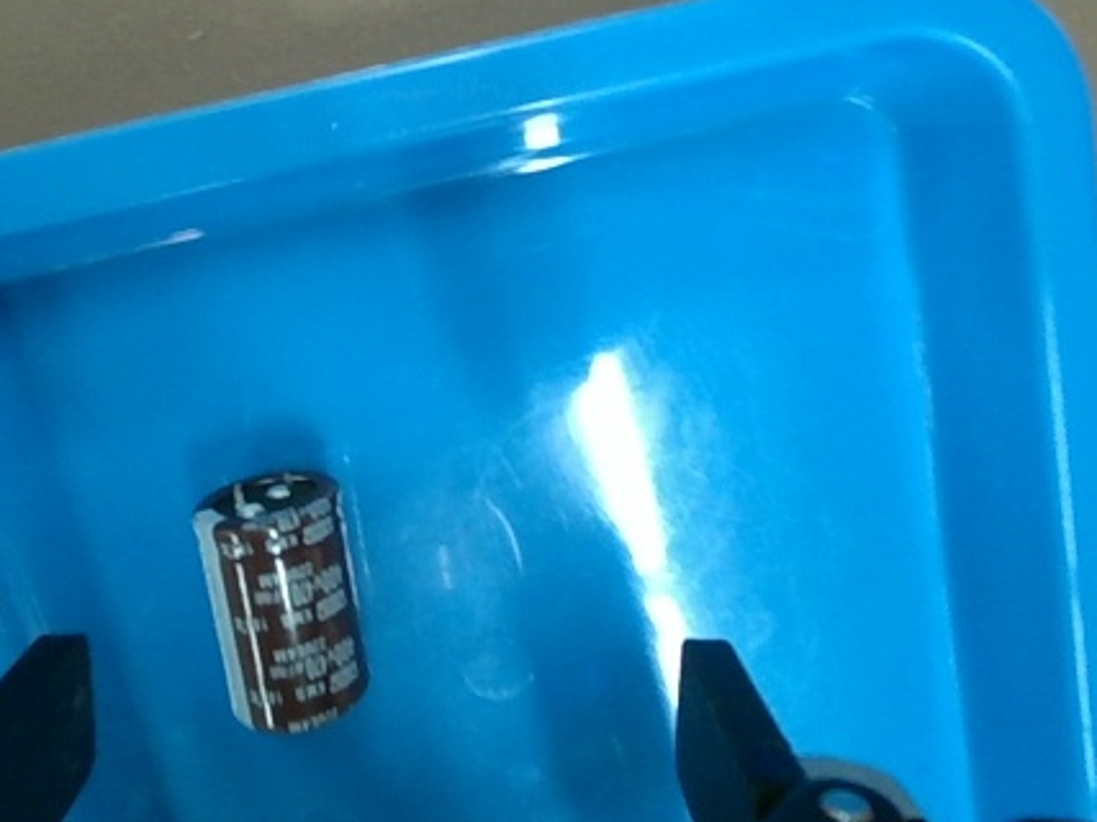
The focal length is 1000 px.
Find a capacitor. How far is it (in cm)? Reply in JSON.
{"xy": [271, 530], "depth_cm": 19.4}
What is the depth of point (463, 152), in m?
0.194
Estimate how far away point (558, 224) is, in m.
0.213
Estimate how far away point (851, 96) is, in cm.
20.8
